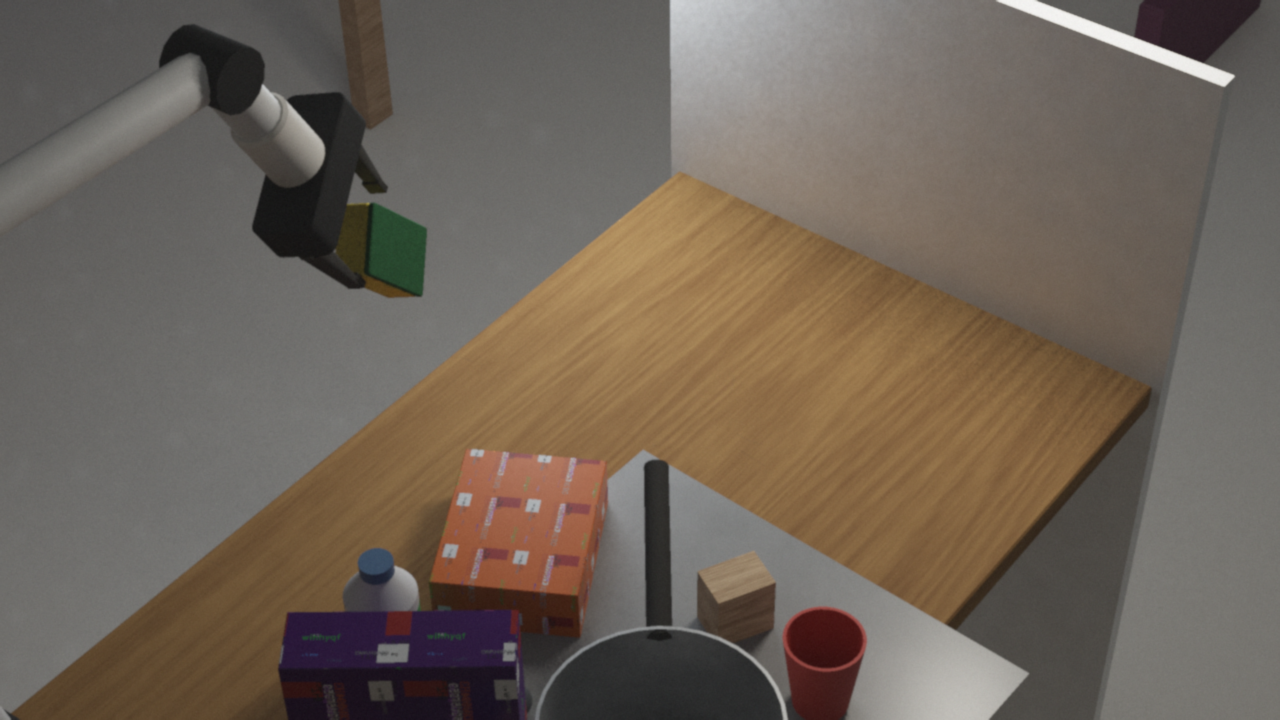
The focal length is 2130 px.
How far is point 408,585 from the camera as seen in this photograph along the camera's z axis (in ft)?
5.937

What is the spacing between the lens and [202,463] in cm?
327.7

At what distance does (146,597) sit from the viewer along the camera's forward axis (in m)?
3.078

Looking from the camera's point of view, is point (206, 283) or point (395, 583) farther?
point (206, 283)

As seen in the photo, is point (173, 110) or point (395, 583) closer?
point (173, 110)

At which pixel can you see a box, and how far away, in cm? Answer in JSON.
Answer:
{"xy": [522, 539], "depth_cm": 190.8}

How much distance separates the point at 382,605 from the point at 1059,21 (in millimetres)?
807

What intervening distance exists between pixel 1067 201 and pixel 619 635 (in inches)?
25.66

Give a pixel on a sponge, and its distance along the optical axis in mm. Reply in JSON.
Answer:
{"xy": [383, 249], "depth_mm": 1852}

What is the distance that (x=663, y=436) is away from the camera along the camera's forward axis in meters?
2.083

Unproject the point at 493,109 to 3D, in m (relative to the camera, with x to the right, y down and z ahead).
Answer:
(-0.271, -0.464, 3.949)

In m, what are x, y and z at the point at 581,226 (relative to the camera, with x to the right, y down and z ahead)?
(-0.101, -0.231, 3.691)

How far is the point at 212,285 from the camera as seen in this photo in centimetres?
358.9

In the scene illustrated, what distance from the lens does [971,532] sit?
1.983 metres

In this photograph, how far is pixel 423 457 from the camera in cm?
206.7

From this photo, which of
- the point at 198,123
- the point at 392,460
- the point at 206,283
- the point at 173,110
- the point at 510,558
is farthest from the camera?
the point at 198,123

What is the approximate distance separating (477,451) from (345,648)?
1.330ft

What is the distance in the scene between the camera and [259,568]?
6.441 feet

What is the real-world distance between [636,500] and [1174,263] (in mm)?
557
